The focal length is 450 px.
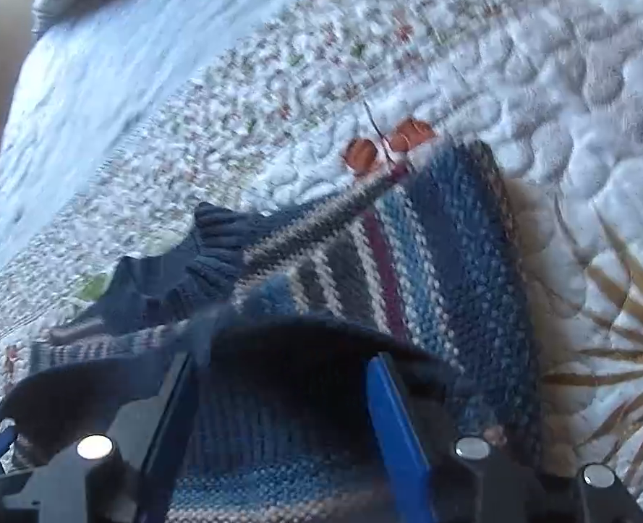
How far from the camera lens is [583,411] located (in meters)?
0.14

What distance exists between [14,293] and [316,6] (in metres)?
0.64

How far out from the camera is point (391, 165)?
0.747ft

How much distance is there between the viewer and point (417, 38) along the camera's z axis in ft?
0.76

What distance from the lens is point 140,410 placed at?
0.285ft

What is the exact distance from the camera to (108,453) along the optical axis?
0.07 metres

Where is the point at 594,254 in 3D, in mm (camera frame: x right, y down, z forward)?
(106, -2, 148)

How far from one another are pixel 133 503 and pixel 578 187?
0.18m

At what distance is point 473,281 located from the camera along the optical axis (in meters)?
0.15

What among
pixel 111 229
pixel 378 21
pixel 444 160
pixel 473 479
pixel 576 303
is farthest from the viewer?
pixel 111 229

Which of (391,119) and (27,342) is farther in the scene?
(27,342)

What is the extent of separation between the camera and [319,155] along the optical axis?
0.26 m

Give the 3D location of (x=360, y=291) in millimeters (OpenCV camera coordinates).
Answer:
(17, 13, 195)

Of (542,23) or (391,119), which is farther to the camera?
(391,119)

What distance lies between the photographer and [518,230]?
172 millimetres

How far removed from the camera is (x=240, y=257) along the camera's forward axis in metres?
0.27

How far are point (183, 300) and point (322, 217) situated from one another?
0.407 feet

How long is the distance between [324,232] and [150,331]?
14.2cm

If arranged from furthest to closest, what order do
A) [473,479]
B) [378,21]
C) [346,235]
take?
[378,21], [346,235], [473,479]

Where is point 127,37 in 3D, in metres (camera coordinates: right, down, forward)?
(-0.317, -0.376, 0.624)

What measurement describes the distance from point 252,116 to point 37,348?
35.3cm

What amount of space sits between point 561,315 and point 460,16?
0.555 ft

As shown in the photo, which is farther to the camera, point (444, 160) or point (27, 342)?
point (27, 342)
